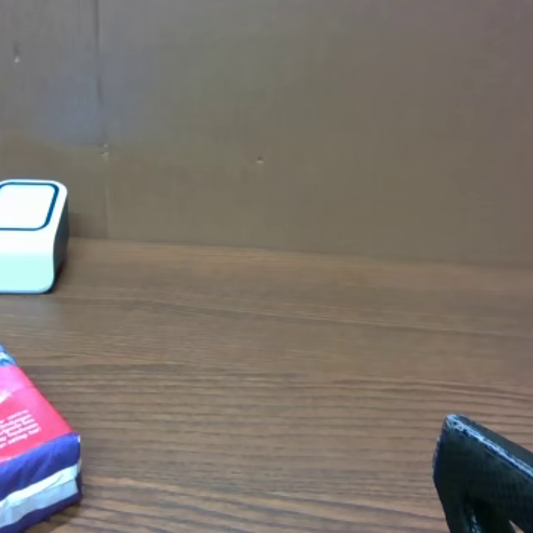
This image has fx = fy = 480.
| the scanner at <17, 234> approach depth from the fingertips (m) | 0.39 |
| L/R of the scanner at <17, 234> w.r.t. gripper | left |
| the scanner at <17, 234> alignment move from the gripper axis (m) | left: 0.19, down: 0.11 |
